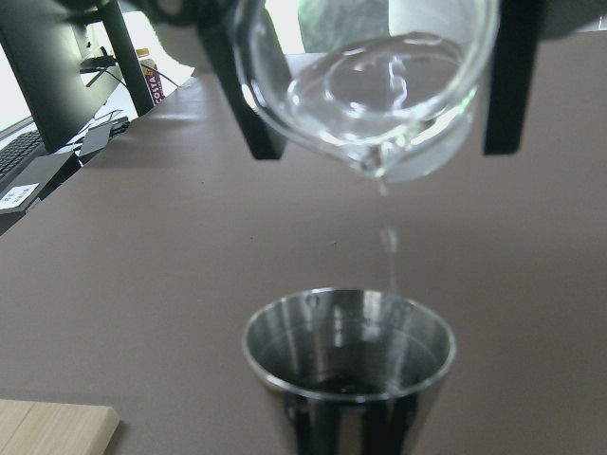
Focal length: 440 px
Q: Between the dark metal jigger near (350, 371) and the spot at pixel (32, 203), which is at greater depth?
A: It's the spot at pixel (32, 203).
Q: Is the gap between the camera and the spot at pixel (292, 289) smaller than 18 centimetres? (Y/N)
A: N
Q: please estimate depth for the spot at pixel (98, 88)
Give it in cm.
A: Approximately 89.1 centimetres.
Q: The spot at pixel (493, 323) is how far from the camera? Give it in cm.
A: It's 35.0 centimetres away.
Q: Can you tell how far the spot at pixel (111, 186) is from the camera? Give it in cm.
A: That's 65.2 centimetres.
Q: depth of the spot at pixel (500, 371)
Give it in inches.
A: Roughly 12.4 inches.
